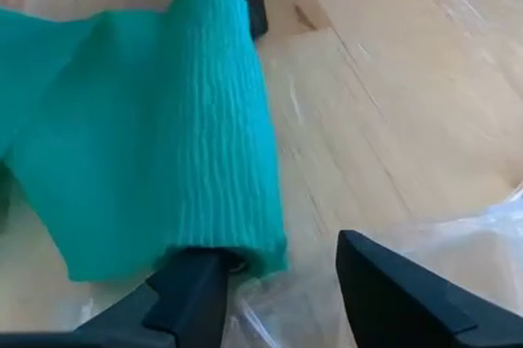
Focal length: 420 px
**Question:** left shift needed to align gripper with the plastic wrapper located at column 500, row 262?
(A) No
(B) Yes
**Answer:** A

